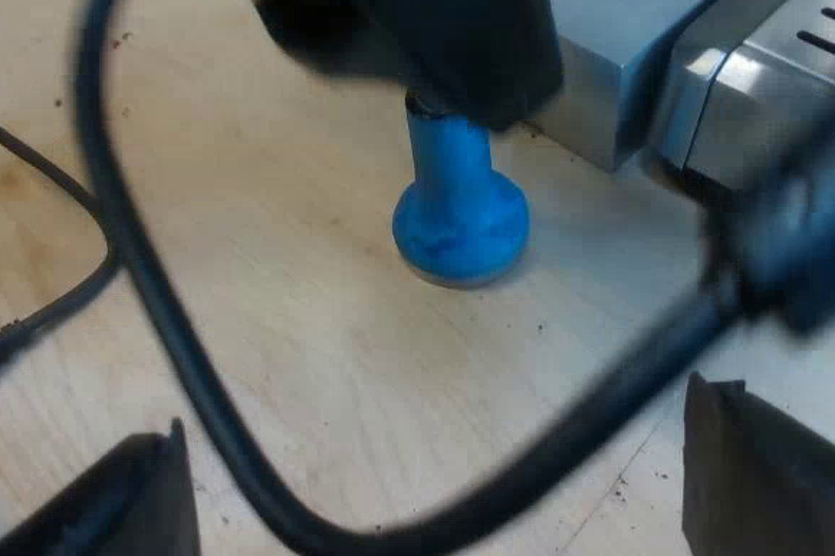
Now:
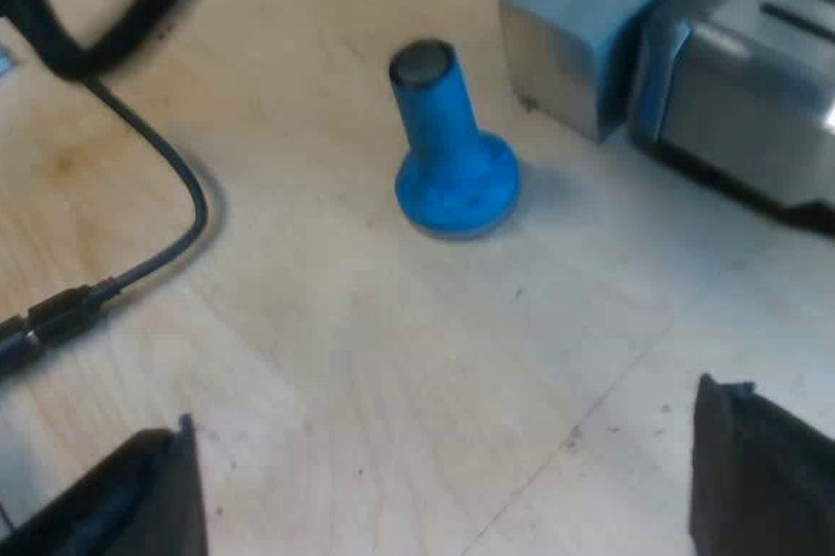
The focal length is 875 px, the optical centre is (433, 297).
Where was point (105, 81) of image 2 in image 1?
hidden
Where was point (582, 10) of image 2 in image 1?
[607, 31]
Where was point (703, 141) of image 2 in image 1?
[735, 170]
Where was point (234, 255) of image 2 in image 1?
[215, 282]
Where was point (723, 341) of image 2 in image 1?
[765, 379]
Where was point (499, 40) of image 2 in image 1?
hidden
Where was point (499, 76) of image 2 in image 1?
hidden
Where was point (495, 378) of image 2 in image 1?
[522, 419]
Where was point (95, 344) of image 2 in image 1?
[51, 381]
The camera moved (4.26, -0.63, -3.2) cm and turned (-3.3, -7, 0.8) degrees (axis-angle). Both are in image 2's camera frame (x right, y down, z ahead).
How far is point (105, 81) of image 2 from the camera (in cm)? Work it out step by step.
Same point in image 1: hidden, so can't triangulate
Depth ≈ 46.0 cm
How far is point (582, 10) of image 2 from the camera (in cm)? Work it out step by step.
Same point in image 1: (607, 31)
Lens distortion: small
With the camera's turn undone = (607, 31) rotated by (3.3, 7, -0.8) degrees = (722, -38)
Shift in x = 722 − 582 = 140 px
Pixels from centre = 722 − 433 = 289 px
Depth = (focal length × move right − pixels from centre × move ahead) ÷ shift = (875 × 4.26 − 289 × (-3.2)) ÷ 140 = (3727.5 − (-924.8)) ÷ 140 = 4652.3 ÷ 140 = 33.2 cm
